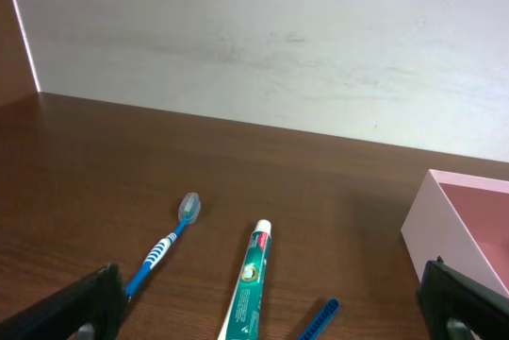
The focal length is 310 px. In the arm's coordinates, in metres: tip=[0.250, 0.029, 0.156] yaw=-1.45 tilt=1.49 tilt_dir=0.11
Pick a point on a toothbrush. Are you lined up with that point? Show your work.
Toothbrush: pixel (166, 247)
Spot straight below the gripper: below the picture
Error right in the picture ~ -0.089 m
Error up in the picture ~ 0.157 m
Picture right, in the arm's axes = (cos(yaw), sin(yaw)) = (cos(-1.45), sin(-1.45)) = (0.121, -0.993)
Picture up, in the arm's axes = (-sin(yaw), cos(yaw)) = (0.993, 0.121)
Move = error right * picture right + error up * picture up = -0.089 * (0.121, -0.993) + 0.157 * (0.993, 0.121) = (0.145, 0.107) m
Goal = tip + move = (0.250, 0.029) + (0.145, 0.107) = (0.395, 0.136) m
Length of the move = sqrt(0.145**2 + 0.107**2) = 0.180 m
Lined up (within 0.02 m)? 0.180 >= 0.02, so no
